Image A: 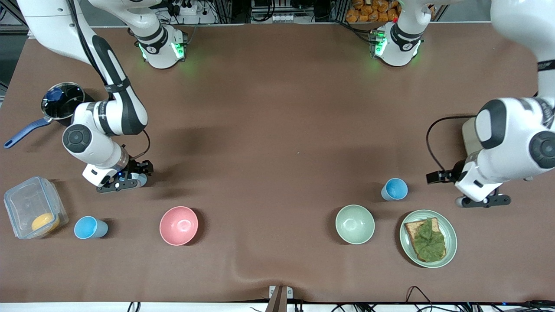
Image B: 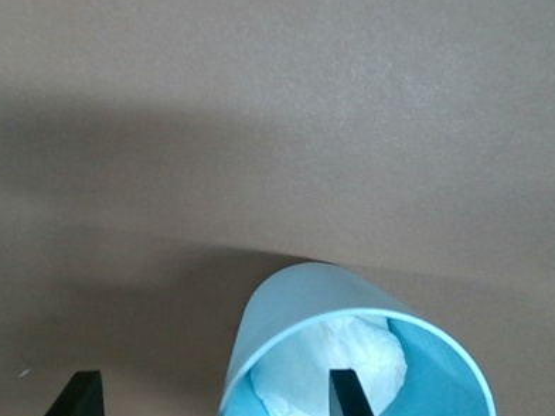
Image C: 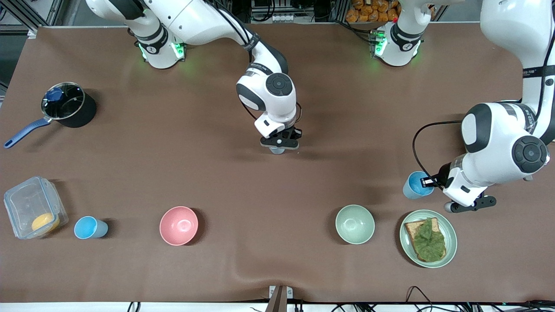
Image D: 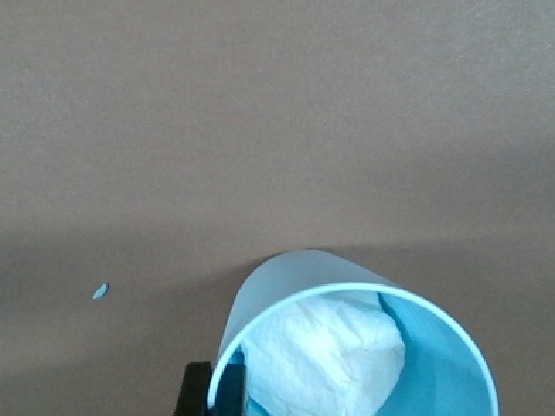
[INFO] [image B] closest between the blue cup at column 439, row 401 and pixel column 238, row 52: the blue cup at column 439, row 401
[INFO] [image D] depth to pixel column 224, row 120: 207 millimetres
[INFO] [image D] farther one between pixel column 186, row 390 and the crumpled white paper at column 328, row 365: the crumpled white paper at column 328, row 365
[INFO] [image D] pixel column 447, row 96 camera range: 203 millimetres
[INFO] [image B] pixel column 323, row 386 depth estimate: 196 millimetres
